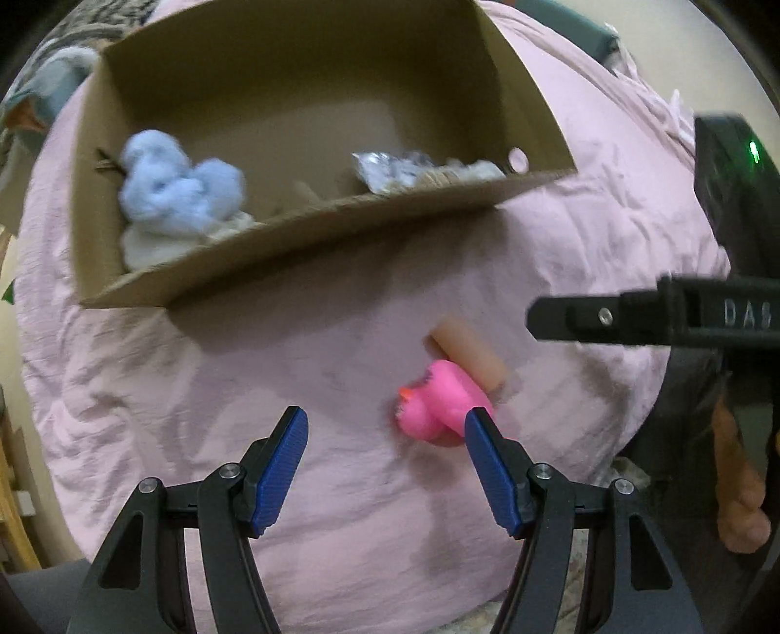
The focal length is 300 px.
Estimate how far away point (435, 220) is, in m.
0.206
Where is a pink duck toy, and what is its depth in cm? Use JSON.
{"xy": [436, 405], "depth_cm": 13.6}
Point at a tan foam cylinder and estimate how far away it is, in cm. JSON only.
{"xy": [467, 349], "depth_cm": 16.8}
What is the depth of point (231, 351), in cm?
15.8
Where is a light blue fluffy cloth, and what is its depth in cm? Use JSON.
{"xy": [176, 188], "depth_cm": 11.3}
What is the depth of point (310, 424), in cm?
15.7
